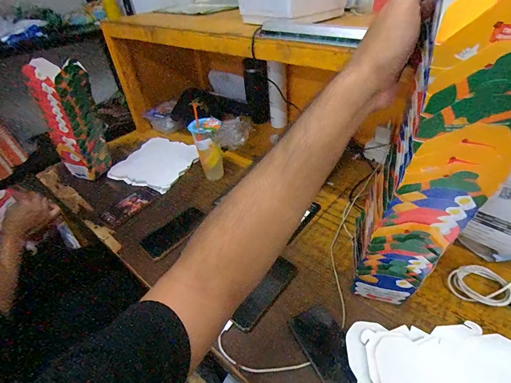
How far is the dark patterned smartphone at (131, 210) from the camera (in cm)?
80.7
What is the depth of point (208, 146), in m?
0.813
